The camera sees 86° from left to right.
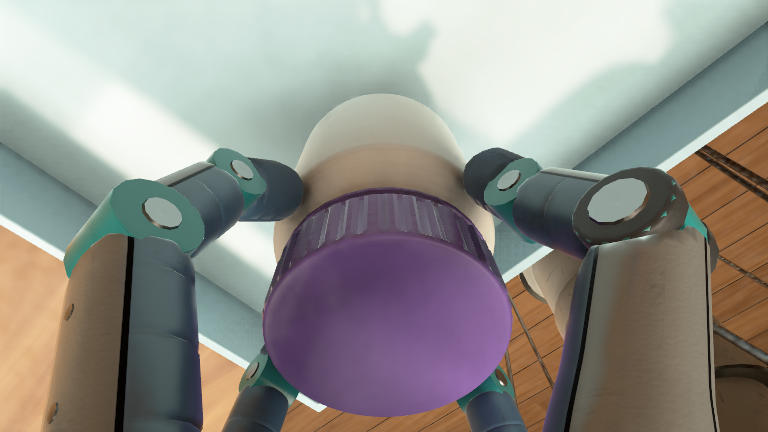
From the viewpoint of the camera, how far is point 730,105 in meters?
0.18

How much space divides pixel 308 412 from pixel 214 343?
4.686ft

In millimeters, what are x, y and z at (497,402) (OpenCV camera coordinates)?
(32, 53, 117)

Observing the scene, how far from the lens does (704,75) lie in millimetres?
200

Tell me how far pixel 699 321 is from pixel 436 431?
1726 millimetres

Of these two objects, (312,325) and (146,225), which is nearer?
(146,225)

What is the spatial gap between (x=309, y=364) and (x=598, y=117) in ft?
0.63

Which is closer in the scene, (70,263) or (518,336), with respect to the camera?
(70,263)

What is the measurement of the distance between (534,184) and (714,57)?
19.0 centimetres

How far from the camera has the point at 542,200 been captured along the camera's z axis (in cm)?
7.6

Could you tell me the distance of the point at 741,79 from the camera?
182 millimetres

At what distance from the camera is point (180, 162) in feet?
0.72

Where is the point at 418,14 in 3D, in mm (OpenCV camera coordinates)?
(16, -91, 188)

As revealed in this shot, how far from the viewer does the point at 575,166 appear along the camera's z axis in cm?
22.6

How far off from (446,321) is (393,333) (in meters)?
0.01

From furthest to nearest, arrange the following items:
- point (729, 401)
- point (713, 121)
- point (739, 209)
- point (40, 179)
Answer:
point (739, 209)
point (729, 401)
point (40, 179)
point (713, 121)

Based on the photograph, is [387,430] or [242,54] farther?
[387,430]

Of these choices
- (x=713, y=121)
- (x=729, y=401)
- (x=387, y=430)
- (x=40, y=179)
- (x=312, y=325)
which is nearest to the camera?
(x=312, y=325)

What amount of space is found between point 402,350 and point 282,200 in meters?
0.05

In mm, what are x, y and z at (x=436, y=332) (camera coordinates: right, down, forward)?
(12, 27, 95)

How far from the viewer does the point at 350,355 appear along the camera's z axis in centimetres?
9.8

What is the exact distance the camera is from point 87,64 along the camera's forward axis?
196 mm

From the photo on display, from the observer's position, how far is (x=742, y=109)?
0.17 metres
